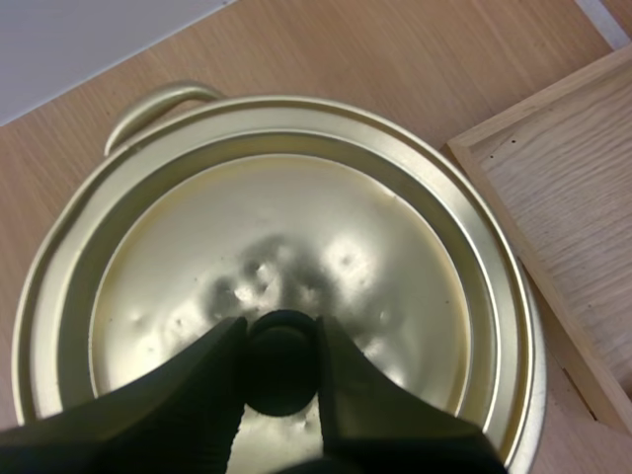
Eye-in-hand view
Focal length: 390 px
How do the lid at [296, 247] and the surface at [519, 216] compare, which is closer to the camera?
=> the lid at [296, 247]
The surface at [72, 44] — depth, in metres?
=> 0.24 m
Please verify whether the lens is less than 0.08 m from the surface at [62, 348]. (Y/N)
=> N
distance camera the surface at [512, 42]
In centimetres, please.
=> 23 cm
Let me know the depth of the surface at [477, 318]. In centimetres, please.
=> 14 cm
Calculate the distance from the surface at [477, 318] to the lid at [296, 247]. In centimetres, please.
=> 7 cm
